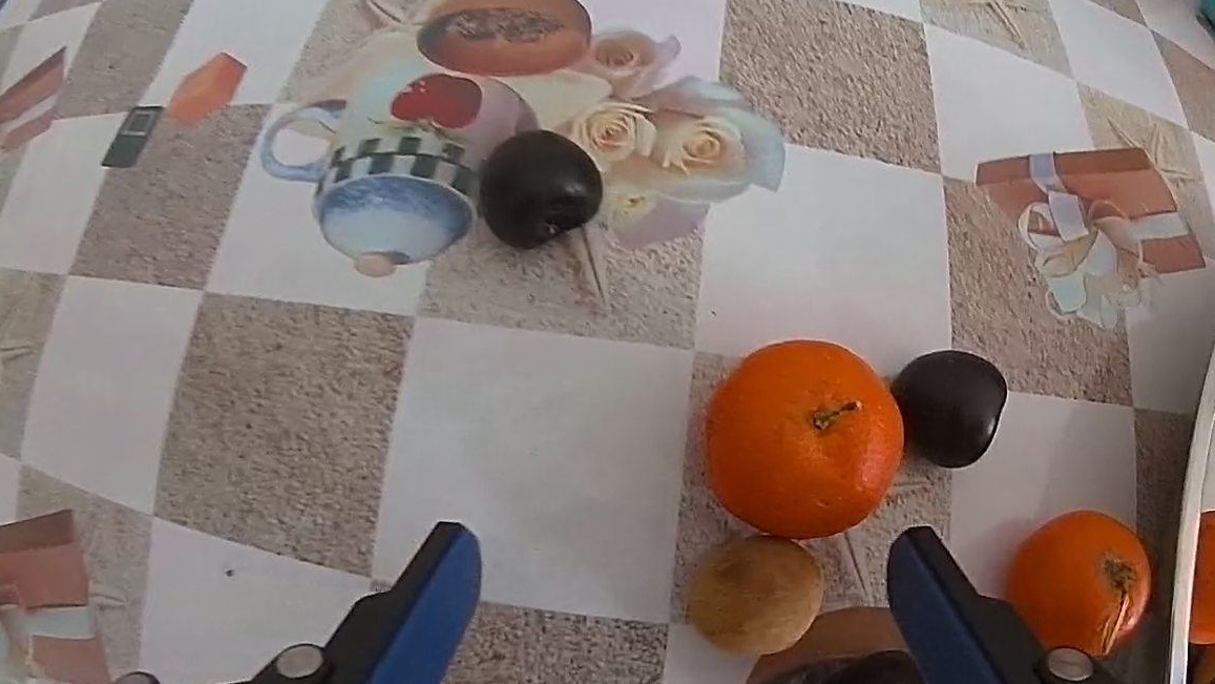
Which sits closer to the frame's right border: the small brown fruit at <754, 594> or the dark plum? Return JSON.
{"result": "the small brown fruit"}
Once the picture is given a quarter turn to the right, is the small brown fruit at <754, 594> positioned lower or higher than the dark plum? Return JSON.
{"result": "lower"}
